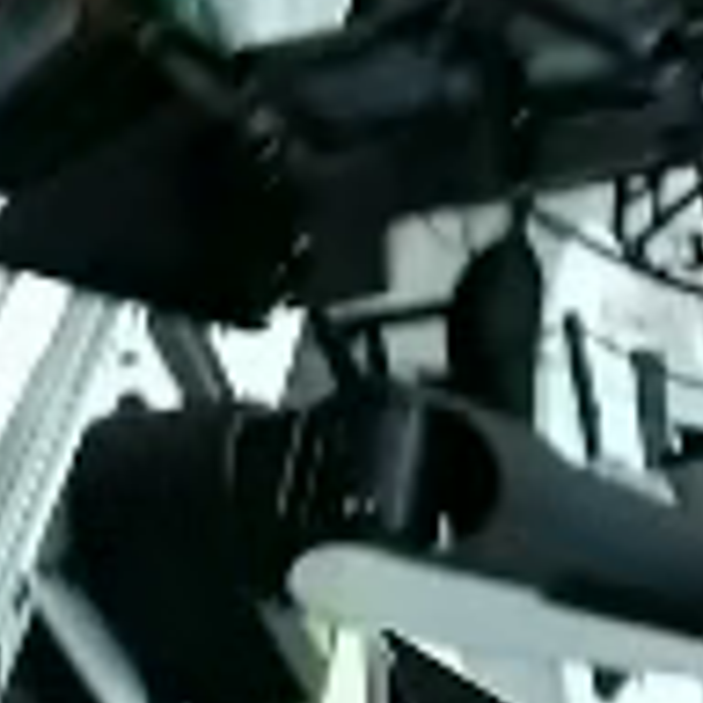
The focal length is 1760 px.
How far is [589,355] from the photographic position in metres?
1.783

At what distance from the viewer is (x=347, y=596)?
67.2 centimetres

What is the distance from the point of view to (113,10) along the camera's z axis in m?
0.809

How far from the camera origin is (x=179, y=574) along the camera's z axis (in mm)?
685

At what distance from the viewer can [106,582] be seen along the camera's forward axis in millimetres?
698

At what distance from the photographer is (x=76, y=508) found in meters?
0.694

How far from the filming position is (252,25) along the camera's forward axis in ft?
2.819

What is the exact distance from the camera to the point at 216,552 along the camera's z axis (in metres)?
0.675

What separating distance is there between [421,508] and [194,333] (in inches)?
9.21

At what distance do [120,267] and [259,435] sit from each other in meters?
0.180

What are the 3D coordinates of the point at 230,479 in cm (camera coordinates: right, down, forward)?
(-4.6, 4.9, 67.3)

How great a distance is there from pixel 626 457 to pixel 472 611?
123.7cm

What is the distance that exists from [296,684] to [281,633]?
0.028 meters

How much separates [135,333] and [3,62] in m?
0.131

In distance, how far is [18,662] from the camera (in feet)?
2.209

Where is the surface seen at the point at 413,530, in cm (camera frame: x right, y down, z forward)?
(2.3, 6.8, 66.6)

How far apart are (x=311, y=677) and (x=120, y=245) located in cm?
26.6

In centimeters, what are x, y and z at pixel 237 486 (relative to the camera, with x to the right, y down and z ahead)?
(-4.4, 5.2, 67.6)
